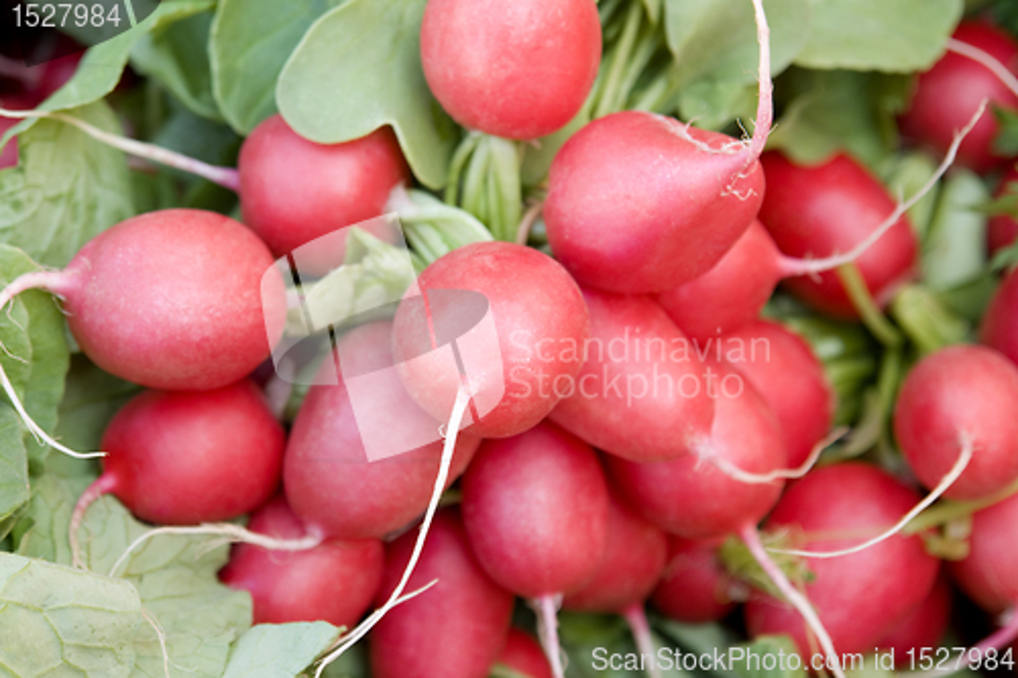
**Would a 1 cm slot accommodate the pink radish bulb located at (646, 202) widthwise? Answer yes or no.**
no

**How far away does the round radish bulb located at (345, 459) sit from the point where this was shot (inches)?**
roughly 6.2 in

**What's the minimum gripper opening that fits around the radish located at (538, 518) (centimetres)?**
roughly 2.1 cm

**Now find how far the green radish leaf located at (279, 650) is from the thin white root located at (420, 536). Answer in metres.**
roughly 0.030 m

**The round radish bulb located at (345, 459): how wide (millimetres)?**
roughly 25 mm

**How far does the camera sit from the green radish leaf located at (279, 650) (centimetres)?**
roughly 15.2 cm

